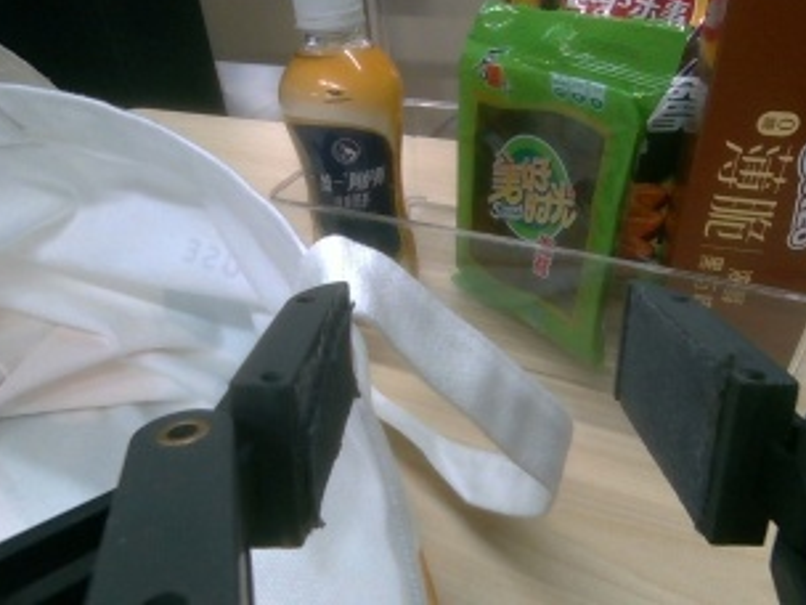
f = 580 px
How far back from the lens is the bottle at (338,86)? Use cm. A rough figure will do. Approximately 25cm
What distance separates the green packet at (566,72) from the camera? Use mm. Approximately 232mm
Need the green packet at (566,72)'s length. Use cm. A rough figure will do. Approximately 14cm
